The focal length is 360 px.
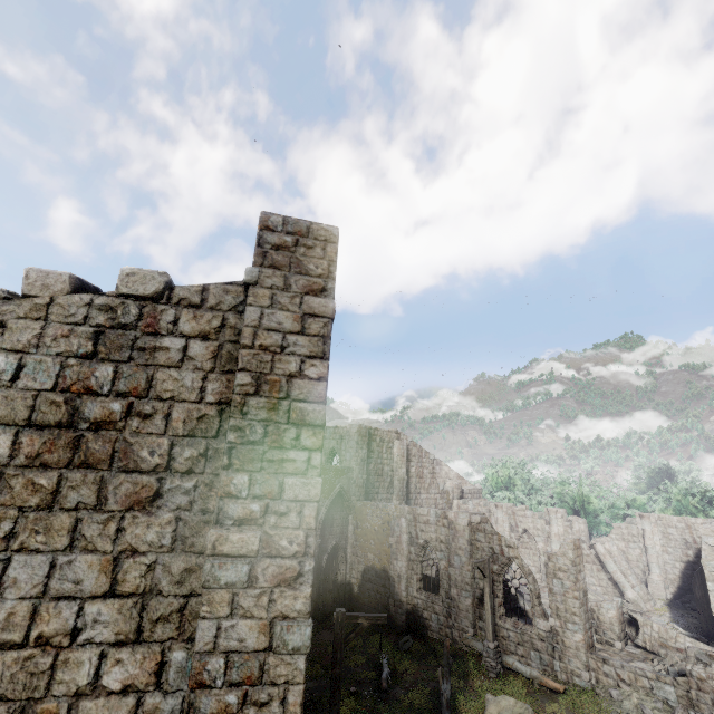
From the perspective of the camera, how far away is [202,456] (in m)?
4.87

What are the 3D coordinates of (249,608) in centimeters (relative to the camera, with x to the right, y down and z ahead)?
(-129, 302, 429)

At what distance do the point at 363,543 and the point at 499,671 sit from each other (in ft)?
38.0

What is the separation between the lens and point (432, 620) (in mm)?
21109

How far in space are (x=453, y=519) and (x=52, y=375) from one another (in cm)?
2149

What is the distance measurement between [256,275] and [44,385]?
10.3 feet

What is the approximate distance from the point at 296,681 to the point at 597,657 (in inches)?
719

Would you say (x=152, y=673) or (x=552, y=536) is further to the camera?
(x=552, y=536)

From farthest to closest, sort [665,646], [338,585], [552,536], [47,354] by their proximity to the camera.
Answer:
[552,536]
[338,585]
[665,646]
[47,354]

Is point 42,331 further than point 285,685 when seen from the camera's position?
Yes

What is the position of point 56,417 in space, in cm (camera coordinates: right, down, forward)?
(-390, 79, 462)

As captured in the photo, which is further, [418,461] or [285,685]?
[418,461]

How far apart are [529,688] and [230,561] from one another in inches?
719

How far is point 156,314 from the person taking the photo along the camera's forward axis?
5.25 meters

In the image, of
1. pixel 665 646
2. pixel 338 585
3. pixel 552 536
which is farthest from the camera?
pixel 552 536

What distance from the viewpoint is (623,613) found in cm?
1950

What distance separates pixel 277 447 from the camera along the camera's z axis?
485 cm

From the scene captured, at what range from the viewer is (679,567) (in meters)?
27.6

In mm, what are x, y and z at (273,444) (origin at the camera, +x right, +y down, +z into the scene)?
(-1130, 1190, 4852)

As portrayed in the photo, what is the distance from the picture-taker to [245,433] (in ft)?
15.8

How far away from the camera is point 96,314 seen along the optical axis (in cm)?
507

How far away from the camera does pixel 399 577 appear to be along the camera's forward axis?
23062 mm

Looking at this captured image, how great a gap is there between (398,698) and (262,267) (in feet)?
58.8
